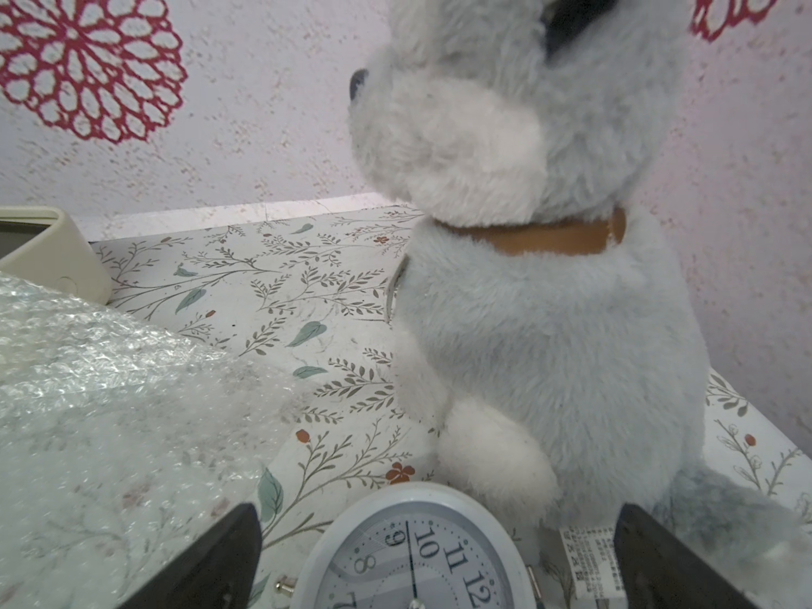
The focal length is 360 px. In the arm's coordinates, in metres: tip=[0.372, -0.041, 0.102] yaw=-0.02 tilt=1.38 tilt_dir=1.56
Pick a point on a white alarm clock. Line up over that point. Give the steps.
White alarm clock: at (413, 581)
Spot straight below the gripper: (442, 604)
Offset right in the picture ≈ -0.011 m
Offset up in the picture ≈ 0.005 m
Picture right, in the arm's axes = (cos(yaw), sin(yaw)) = (cos(-0.02), sin(-0.02)) = (1.000, -0.020)
Picture up, in the arm's axes = (-sin(yaw), cos(yaw)) = (0.020, 1.000)
Move = offset right × picture right + offset up × picture up = -0.011 × (1.000, -0.020) + 0.005 × (0.020, 1.000) = (-0.011, 0.005) m
Target = tip + move = (0.372, -0.041) + (-0.011, 0.005) = (0.361, -0.036) m
Distance to move = √((-0.011)² + 0.005²) = 0.012 m
Lined up before moving (within 0.02 m)? 0.012 < 0.02, so yes
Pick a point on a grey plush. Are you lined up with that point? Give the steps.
Grey plush: at (542, 339)
Spot straight below the gripper: (442, 604)
Offset right in the picture ≈ 0.036 m
Offset up in the picture ≈ 0.054 m
Picture right, in the arm's axes = (cos(yaw), sin(yaw)) = (cos(-0.02), sin(-0.02)) = (1.000, -0.020)
Picture up, in the arm's axes = (-sin(yaw), cos(yaw)) = (0.020, 1.000)
Move = offset right × picture right + offset up × picture up = 0.036 × (1.000, -0.020) + 0.054 × (0.020, 1.000) = (0.037, 0.053) m
Target = tip + move = (0.372, -0.041) + (0.037, 0.053) = (0.409, 0.012) m
Distance to move = √(0.037² + 0.053²) = 0.065 m
Lined up (within 0.02 m)? 0.065 ≥ 0.02, so no
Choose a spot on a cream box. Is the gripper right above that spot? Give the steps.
Cream box: at (51, 249)
Spot straight below the gripper: (442, 604)
Offset right in the picture ≈ -0.272 m
Offset up in the picture ≈ 0.179 m
Picture right, in the arm's axes = (cos(yaw), sin(yaw)) = (cos(-0.02), sin(-0.02)) = (1.000, -0.020)
Picture up, in the arm's axes = (-sin(yaw), cos(yaw)) = (0.020, 1.000)
Move = offset right × picture right + offset up × picture up = -0.272 × (1.000, -0.020) + 0.179 × (0.020, 1.000) = (-0.268, 0.184) m
Target = tip + move = (0.372, -0.041) + (-0.268, 0.184) = (0.104, 0.143) m
Distance to move = √((-0.268)² + 0.184²) = 0.325 m
Lined up (within 0.02 m)? 0.325 ≥ 0.02, so no
